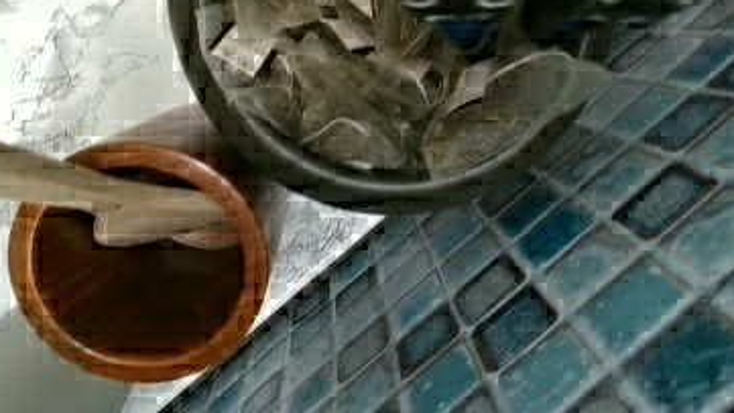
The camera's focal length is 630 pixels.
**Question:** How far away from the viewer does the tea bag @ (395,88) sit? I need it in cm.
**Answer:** 21.9 cm

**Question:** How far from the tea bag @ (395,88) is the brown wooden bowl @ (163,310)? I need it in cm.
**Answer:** 14.2 cm

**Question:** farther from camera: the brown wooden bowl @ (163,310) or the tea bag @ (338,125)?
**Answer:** the brown wooden bowl

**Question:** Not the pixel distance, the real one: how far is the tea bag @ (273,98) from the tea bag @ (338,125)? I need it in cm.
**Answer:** 2.4 cm

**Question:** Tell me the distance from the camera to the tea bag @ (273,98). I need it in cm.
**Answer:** 21.4 cm

